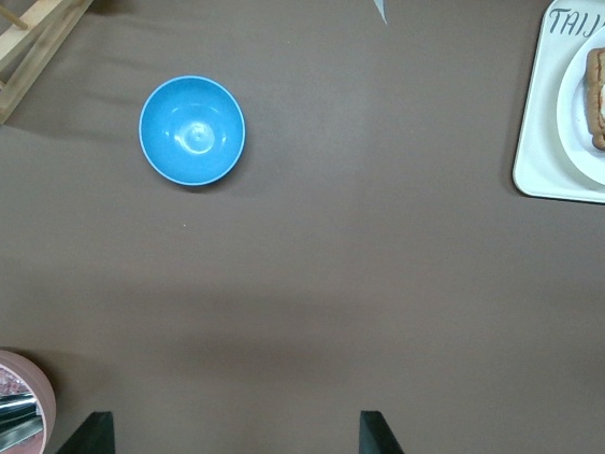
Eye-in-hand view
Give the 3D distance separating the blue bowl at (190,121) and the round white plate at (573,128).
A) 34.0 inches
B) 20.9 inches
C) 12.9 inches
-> B) 20.9 inches
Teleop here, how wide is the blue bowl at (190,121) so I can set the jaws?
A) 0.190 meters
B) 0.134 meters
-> B) 0.134 meters
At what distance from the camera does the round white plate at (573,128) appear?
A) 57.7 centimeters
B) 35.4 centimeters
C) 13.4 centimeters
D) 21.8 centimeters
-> A) 57.7 centimeters
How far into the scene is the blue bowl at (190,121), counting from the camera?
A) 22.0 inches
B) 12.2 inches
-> A) 22.0 inches
